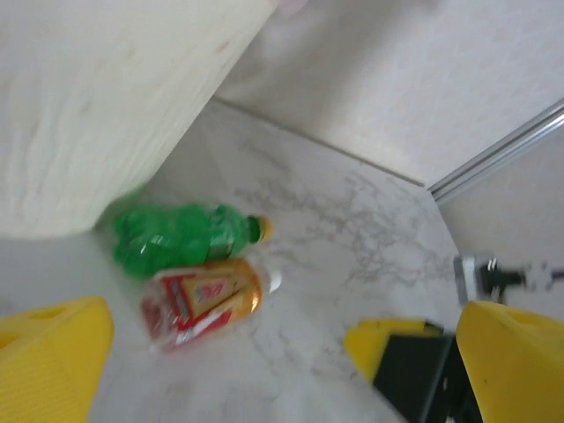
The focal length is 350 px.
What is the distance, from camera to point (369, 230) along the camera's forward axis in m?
0.580

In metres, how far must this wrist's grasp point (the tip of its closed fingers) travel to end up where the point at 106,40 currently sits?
0.134

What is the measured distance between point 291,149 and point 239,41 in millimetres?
383

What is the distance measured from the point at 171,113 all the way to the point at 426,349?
212 millimetres

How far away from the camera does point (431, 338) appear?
20.7cm

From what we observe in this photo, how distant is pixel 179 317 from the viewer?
25.8 cm

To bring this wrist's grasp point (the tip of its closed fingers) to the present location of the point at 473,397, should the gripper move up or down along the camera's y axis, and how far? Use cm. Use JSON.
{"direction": "down", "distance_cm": 8.2}

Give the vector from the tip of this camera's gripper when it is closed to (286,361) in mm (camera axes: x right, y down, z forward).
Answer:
(5, 127, 260)

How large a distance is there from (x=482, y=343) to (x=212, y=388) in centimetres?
27.0

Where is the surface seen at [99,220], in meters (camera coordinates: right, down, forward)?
(-0.159, 0.009, 0.300)

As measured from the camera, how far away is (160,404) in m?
0.270

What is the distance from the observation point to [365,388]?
39.8cm

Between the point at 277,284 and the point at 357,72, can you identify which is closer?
the point at 277,284

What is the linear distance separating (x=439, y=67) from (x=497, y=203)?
14.71 inches

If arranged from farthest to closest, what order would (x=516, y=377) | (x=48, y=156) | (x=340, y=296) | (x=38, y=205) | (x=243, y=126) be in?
(x=243, y=126) > (x=340, y=296) > (x=38, y=205) > (x=48, y=156) > (x=516, y=377)

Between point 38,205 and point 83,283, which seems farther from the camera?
point 83,283

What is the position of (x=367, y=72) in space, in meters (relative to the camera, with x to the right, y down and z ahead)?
(0.135, -0.213, 0.534)

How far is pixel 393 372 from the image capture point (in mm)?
210

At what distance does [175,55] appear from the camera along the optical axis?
0.167 m

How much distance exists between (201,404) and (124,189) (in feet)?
0.622

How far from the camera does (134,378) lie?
26.9 centimetres

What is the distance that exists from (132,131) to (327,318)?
1.034 feet

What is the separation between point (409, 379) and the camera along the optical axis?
0.206 metres

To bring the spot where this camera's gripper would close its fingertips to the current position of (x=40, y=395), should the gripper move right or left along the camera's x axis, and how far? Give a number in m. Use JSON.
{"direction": "left", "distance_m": 0.050}

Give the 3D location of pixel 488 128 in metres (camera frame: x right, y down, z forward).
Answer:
(0.426, -0.168, 0.701)

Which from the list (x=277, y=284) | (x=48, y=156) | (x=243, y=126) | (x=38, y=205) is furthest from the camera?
(x=243, y=126)
